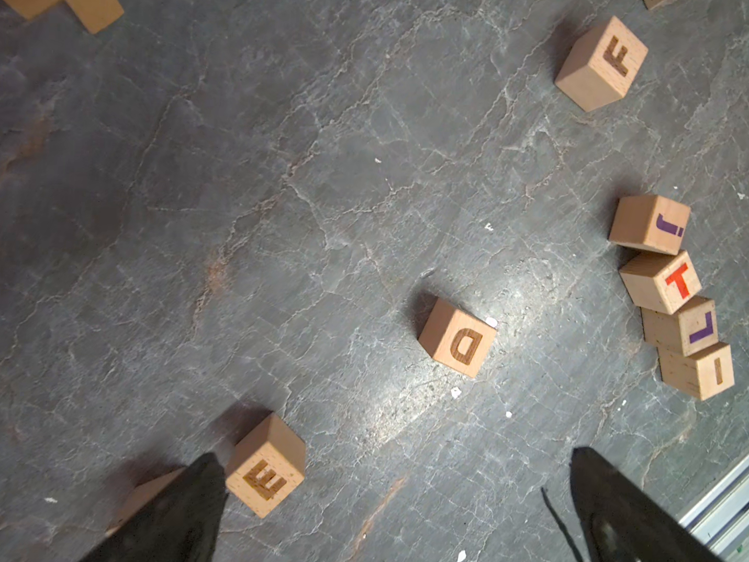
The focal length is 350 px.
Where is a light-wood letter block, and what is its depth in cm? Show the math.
Pixel: (608, 53)
Endpoints: (575, 42), (628, 88)
Size in pixels = √((628 − 575)² + (88 − 42)²) = 70 px
Real size ≈ 4.1 cm
Depth = focal length × real size ÷ size in pixels = 350 × 4.1 ÷ 70 = 20.5 cm
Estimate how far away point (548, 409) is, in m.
0.251
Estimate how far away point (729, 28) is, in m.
0.245
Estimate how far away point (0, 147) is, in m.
0.166
